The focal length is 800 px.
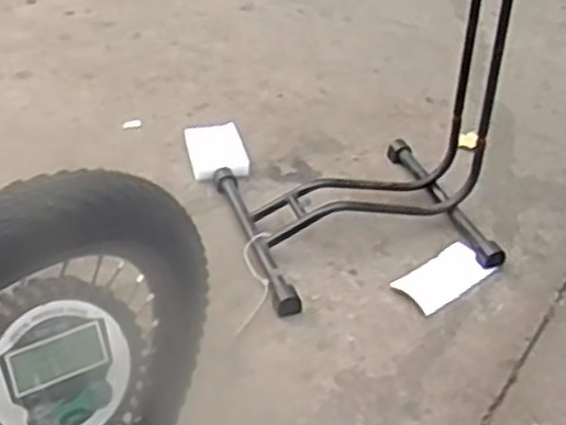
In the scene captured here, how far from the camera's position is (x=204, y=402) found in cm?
124.4

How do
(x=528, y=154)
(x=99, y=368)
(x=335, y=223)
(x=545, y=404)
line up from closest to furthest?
1. (x=99, y=368)
2. (x=545, y=404)
3. (x=335, y=223)
4. (x=528, y=154)

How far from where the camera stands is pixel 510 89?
6.239ft

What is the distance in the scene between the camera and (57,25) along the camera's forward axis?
7.441ft

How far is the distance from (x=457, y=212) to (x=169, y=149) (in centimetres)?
62.8

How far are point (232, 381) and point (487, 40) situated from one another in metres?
0.75

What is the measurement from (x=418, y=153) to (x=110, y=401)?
4.824ft

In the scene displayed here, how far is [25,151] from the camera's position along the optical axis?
1.73 meters

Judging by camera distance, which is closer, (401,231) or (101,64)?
(401,231)

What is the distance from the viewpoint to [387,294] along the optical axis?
142.5cm

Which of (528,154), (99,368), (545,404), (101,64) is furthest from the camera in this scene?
(101,64)

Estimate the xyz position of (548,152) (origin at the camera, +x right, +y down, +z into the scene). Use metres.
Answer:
(0.608, -0.140, 1.822)

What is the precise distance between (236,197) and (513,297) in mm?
560

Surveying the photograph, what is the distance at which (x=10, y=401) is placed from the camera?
334mm

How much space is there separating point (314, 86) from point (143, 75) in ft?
1.45

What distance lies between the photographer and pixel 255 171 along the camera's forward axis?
1.72 meters

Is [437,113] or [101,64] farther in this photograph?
[101,64]

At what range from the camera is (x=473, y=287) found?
148.6cm

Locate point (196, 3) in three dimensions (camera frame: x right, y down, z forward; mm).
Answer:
(-264, -638, 2399)

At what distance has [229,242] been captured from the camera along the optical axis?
1.52 metres

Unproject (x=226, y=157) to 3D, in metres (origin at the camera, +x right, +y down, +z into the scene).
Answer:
(-0.117, -0.119, 1.701)

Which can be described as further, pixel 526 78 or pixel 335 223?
pixel 526 78

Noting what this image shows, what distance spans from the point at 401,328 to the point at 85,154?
30.93 inches
